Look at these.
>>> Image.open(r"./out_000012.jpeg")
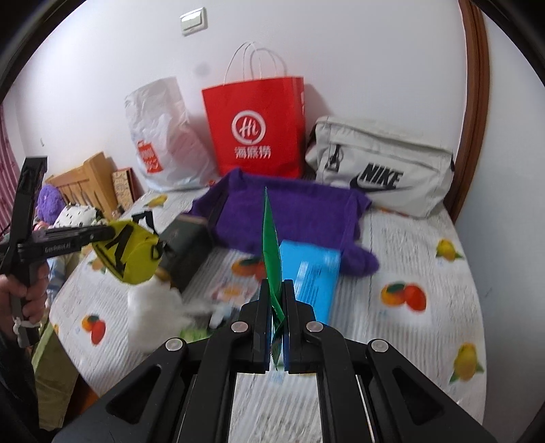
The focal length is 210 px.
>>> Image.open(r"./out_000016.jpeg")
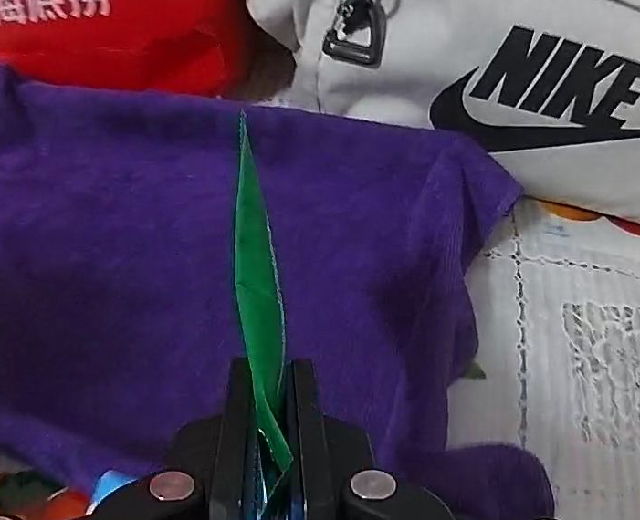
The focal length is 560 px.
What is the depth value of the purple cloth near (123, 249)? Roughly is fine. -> Somewhere near 281 mm.
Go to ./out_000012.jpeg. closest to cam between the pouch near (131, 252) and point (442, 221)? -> The pouch near (131, 252), by the look of it.
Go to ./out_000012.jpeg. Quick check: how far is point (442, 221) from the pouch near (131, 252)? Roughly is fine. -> Just about 601 mm.
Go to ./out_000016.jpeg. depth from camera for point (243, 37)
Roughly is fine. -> Looks like 353 mm.
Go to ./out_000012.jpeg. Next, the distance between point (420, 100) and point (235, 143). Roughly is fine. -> That's roughly 518 mm.
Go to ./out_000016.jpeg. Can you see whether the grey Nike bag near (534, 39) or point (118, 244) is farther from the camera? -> That's point (118, 244).
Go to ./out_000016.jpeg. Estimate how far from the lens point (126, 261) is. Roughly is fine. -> About 275 mm.
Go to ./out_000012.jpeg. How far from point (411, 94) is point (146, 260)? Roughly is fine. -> Approximately 664 mm.
